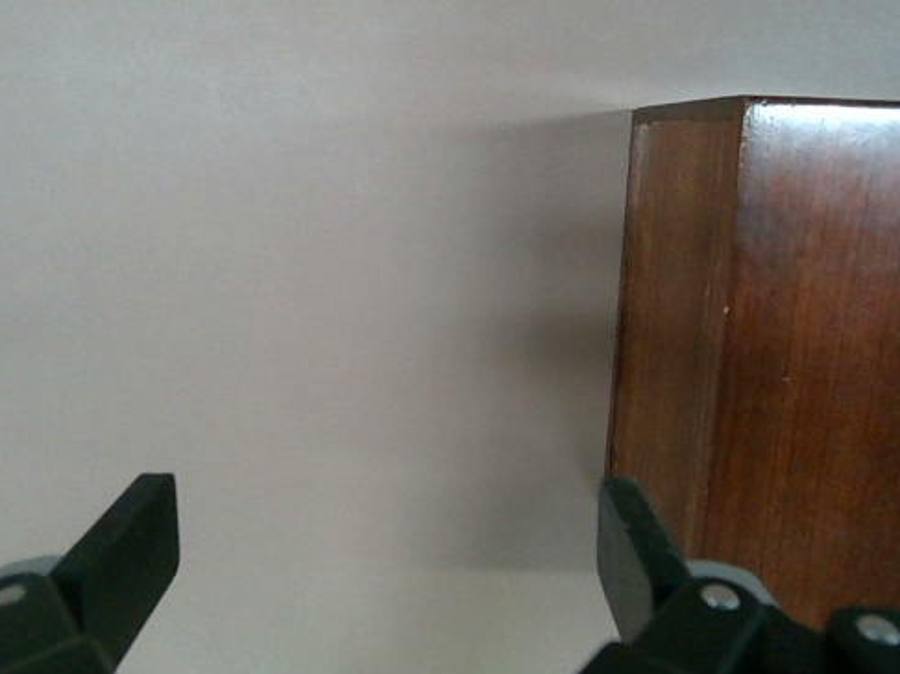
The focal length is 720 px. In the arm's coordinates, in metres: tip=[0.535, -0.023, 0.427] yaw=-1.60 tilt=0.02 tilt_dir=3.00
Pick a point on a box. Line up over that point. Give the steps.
Box: at (817, 366)
Where the gripper would land: (422, 261)
Error right in the image ≈ 0.220 m
Error up in the image ≈ -0.035 m
Image right, in the arm's axes = (cos(yaw), sin(yaw)) = (cos(-1.60), sin(-1.60)) = (-0.029, -1.000)
Image up, in the arm's axes = (-sin(yaw), cos(yaw)) = (1.000, -0.029)
Move = error right * image right + error up * image up = 0.220 * (-0.029, -1.000) + (-0.035) * (1.000, -0.029) = (-0.041, -0.219) m
Target = tip + move = (0.535, -0.023) + (-0.041, -0.219) = (0.494, -0.242) m
Distance to move = sqrt((-0.041)^2 + (-0.219)^2) = 0.223 m
Lined up already (within 0.02 m)? 0.223 >= 0.02, so no
